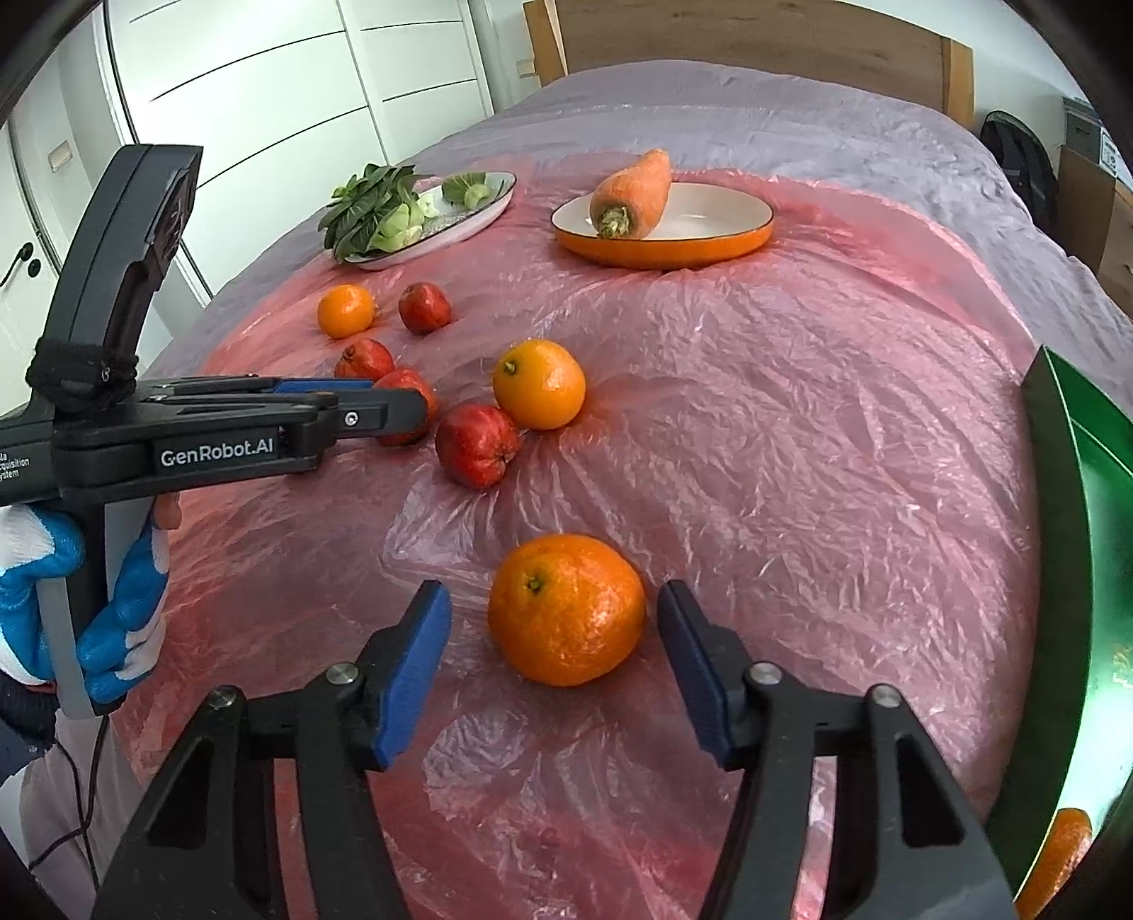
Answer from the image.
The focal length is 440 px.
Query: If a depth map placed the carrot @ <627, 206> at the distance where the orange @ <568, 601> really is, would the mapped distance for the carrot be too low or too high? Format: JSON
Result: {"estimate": "too low"}
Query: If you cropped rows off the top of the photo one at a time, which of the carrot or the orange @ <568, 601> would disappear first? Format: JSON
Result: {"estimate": "the carrot"}
